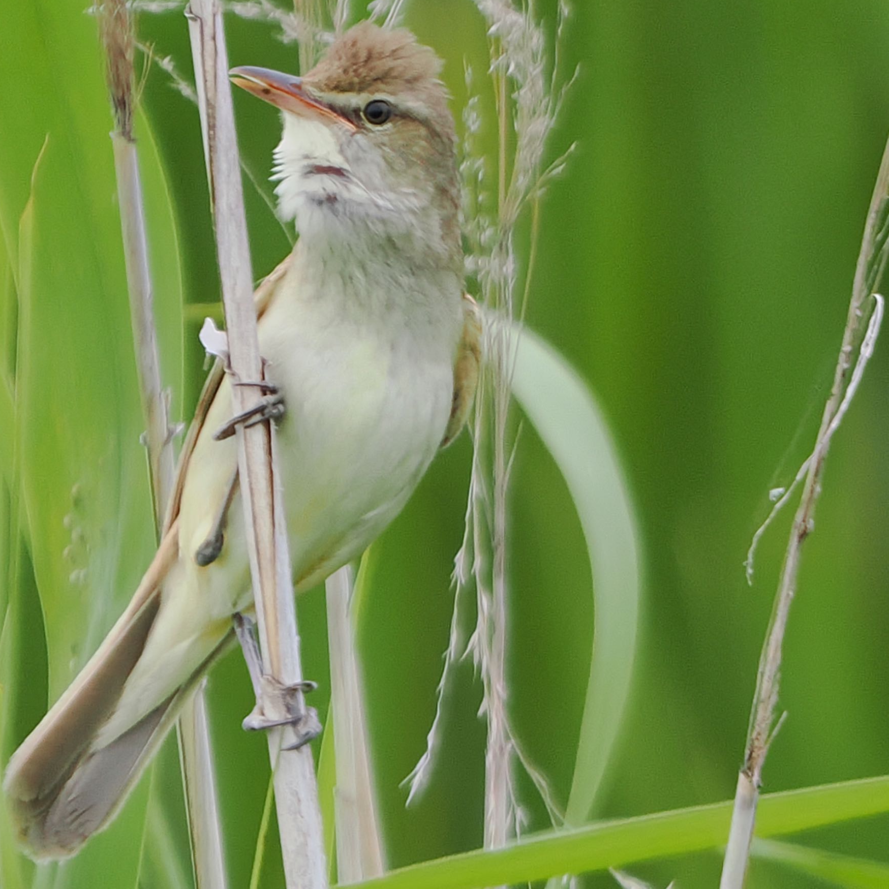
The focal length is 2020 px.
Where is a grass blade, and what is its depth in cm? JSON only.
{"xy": [604, 545], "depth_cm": 42.4}
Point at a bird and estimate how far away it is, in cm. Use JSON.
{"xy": [329, 391], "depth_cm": 40.8}
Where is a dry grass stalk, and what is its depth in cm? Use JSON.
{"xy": [493, 264], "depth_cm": 40.9}
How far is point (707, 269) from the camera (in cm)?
52.8
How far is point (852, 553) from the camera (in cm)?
52.0
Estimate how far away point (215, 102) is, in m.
0.374
